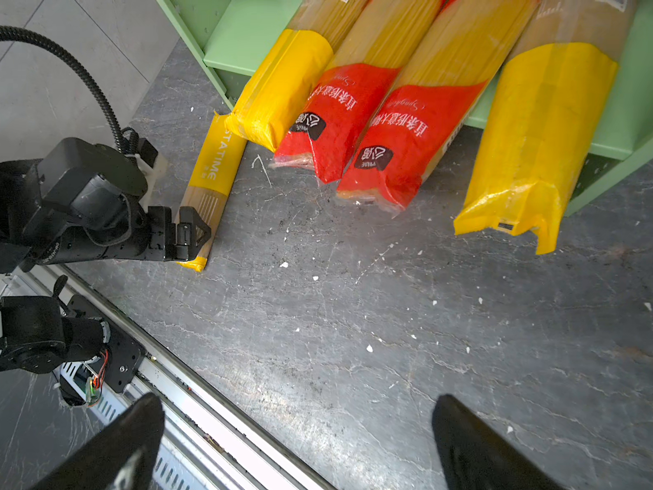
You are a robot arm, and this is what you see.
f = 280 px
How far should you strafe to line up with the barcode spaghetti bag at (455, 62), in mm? right 134
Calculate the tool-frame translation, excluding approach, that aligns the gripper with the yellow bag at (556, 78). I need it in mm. right 196 / up 101
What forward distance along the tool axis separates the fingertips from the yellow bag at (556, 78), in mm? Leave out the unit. 186
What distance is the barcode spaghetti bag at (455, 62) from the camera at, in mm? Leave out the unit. 246
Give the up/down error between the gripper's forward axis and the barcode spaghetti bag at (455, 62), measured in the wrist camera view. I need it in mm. up 115
